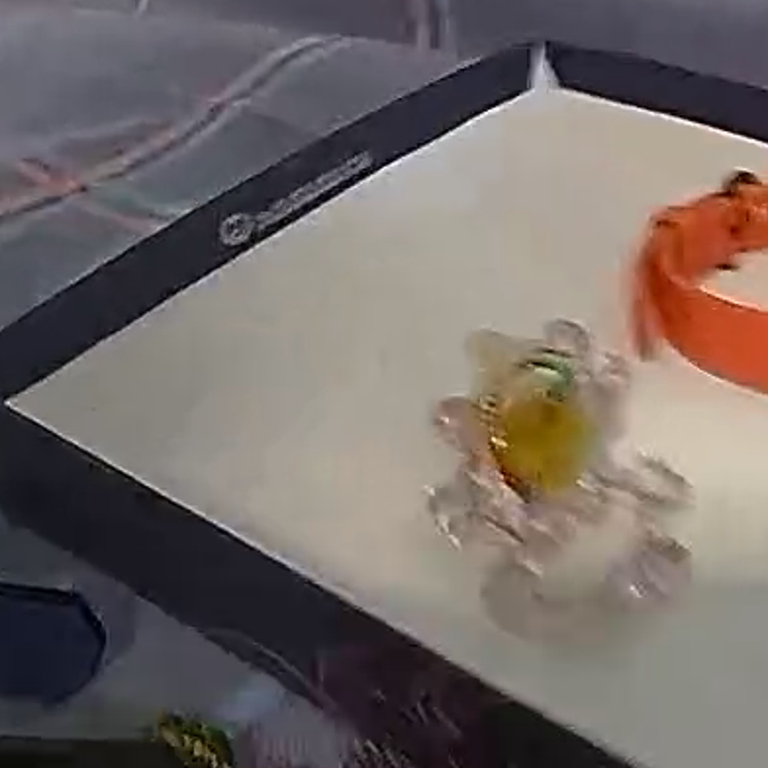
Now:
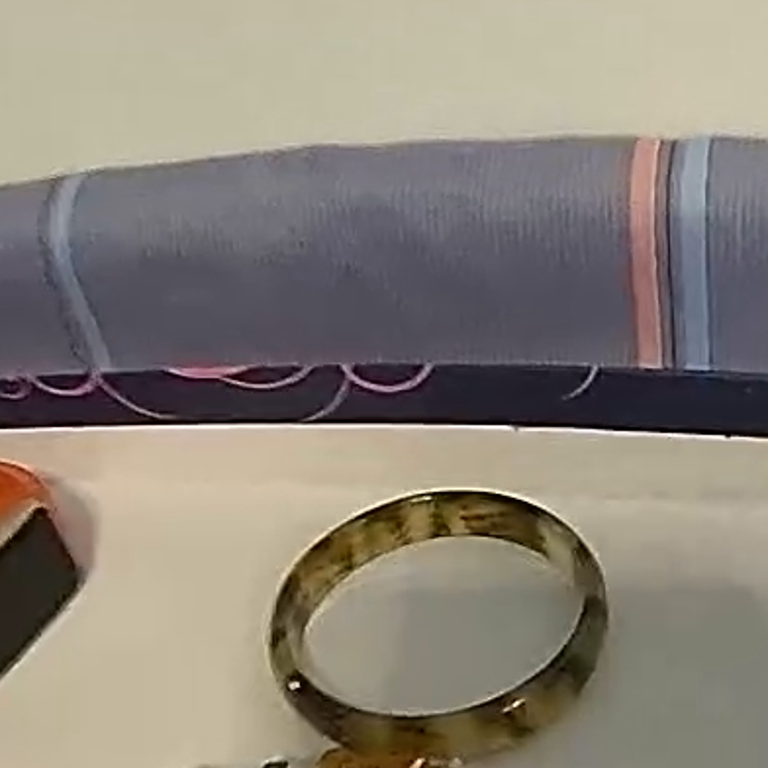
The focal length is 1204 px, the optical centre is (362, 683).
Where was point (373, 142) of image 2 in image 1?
out of view
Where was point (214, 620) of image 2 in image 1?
out of view
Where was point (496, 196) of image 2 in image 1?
out of view
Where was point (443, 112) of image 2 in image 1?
out of view
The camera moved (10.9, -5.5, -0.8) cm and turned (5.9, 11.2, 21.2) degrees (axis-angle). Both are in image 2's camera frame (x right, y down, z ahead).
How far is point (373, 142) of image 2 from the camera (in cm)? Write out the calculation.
Same point in image 1: out of view, so can't triangulate
Depth ≈ 29.0 cm
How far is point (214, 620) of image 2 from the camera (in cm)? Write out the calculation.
Same point in image 1: out of view, so can't triangulate
Depth ≈ 23.8 cm
